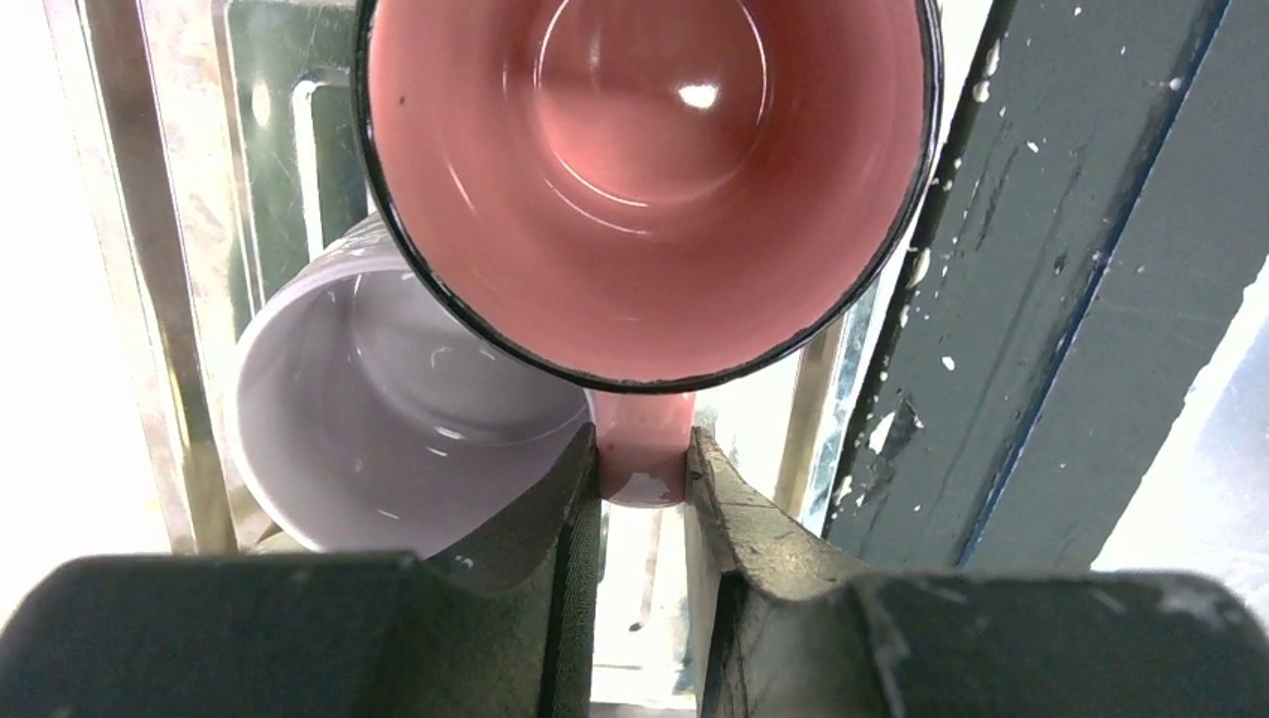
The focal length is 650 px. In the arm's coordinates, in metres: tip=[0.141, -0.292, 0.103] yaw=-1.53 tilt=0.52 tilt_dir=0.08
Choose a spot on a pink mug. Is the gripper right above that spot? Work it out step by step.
Pink mug: pixel (650, 160)
Going straight down, the gripper lands at: (645, 442)
Offset right in the picture ≈ 0.000 m
Offset up in the picture ≈ 0.061 m
Picture right, in the arm's axes = (cos(yaw), sin(yaw)) = (cos(-1.53), sin(-1.53)) = (0.041, -0.999)
Picture up, in the arm's axes = (-sin(yaw), cos(yaw)) = (0.999, 0.041)
Move = offset right × picture right + offset up × picture up = 0.000 × (0.041, -0.999) + 0.061 × (0.999, 0.041) = (0.061, 0.003) m
Goal = tip + move = (0.141, -0.292) + (0.061, 0.003) = (0.202, -0.289) m
Length of the move = √(0.061² + 0.003²) = 0.061 m
Lined up (within 0.02 m)? 0.061 ≥ 0.02, so no
